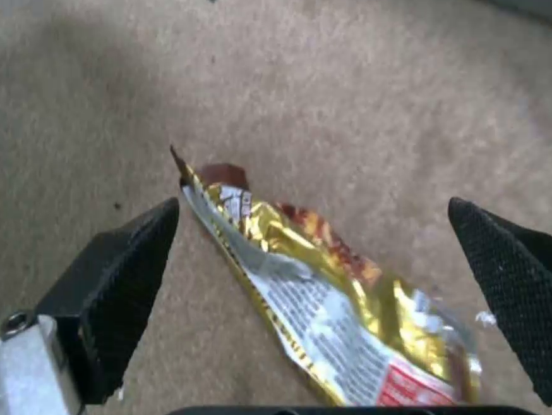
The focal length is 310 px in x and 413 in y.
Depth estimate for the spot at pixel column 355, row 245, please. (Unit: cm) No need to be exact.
Looks like 23 cm.
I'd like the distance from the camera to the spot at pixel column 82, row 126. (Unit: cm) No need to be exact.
Maybe 29 cm.
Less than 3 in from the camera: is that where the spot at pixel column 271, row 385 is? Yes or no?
no
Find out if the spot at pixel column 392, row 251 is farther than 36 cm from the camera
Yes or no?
no
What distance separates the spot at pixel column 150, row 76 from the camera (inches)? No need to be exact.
Approximately 12 in.
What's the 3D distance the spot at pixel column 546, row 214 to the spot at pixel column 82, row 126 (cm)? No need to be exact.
Straight line: 40 cm.
